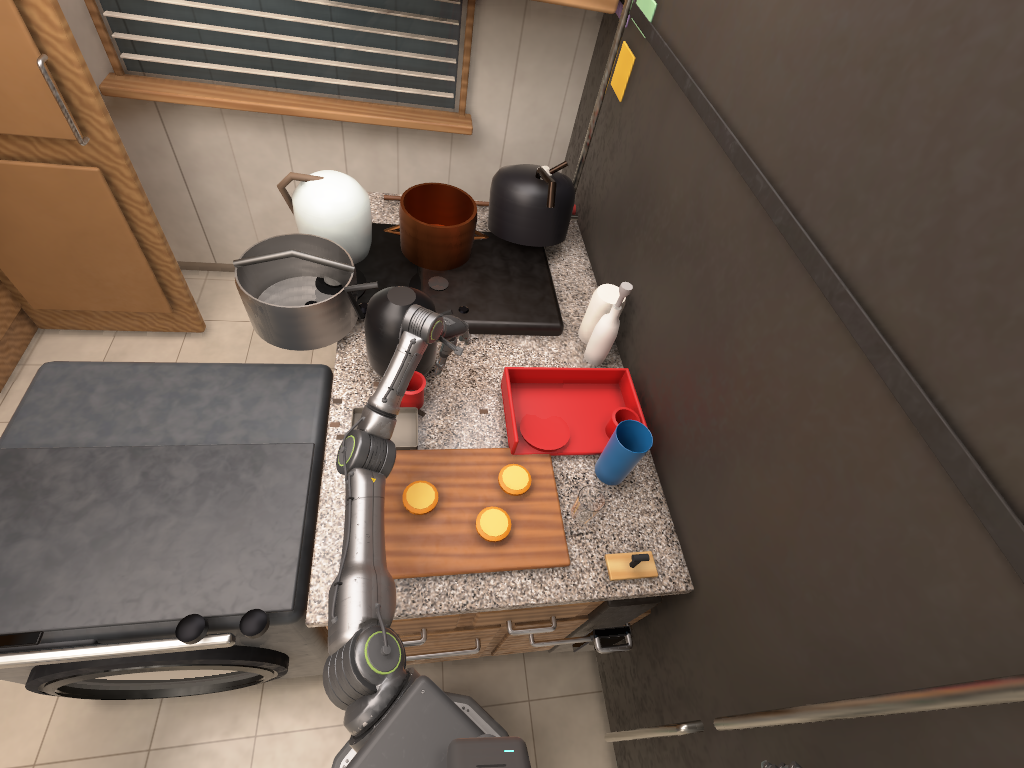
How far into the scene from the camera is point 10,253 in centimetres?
202.4

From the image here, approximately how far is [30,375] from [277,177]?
1434 mm

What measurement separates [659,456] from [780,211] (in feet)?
2.43

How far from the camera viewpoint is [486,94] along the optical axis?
7.347 feet

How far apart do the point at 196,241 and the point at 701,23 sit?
2.58 metres

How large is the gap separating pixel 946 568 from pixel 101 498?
5.394ft

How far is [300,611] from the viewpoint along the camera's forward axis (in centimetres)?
113.4

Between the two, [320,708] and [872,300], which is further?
[320,708]

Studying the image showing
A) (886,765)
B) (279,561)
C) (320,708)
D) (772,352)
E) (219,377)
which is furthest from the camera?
(320,708)

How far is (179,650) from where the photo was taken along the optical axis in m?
1.05

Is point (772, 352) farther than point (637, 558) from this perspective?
No

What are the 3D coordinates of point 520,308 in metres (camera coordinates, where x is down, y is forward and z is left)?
(-0.261, 1.723, -0.029)

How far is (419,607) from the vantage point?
114.2cm

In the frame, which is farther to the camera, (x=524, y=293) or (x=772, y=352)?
(x=524, y=293)

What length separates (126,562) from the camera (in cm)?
110.9

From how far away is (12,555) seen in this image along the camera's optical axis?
1080 millimetres

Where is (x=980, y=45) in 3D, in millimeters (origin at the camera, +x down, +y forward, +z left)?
(-438, 645, -606)

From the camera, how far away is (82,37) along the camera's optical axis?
1.90 meters

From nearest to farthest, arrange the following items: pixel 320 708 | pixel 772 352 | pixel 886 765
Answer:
pixel 886 765, pixel 772 352, pixel 320 708

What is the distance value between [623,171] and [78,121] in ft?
6.12

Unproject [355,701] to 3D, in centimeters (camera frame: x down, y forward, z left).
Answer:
(49.8, 78.2, 24.6)

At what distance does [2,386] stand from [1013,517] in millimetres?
3269

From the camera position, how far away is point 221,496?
4.033 ft
